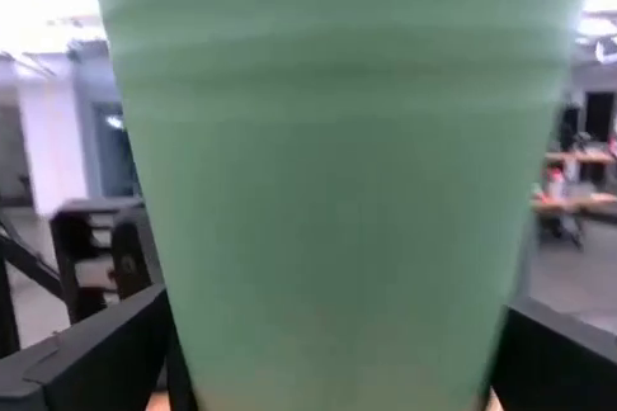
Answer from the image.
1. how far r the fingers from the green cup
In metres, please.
About 0.065m.
